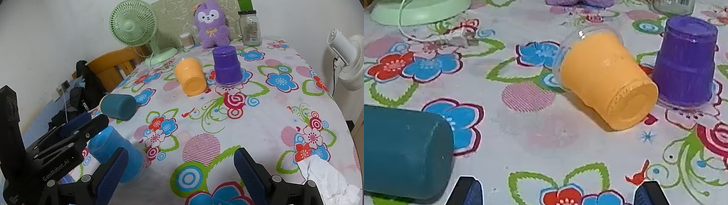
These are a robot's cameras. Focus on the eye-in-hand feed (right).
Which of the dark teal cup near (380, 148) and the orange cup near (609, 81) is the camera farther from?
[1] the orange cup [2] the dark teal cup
1
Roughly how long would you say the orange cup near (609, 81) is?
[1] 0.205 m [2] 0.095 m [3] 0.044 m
2
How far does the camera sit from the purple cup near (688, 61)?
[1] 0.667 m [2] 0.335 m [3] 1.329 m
2
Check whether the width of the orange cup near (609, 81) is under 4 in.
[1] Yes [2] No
1
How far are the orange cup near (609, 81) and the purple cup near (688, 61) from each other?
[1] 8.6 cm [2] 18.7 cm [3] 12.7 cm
1
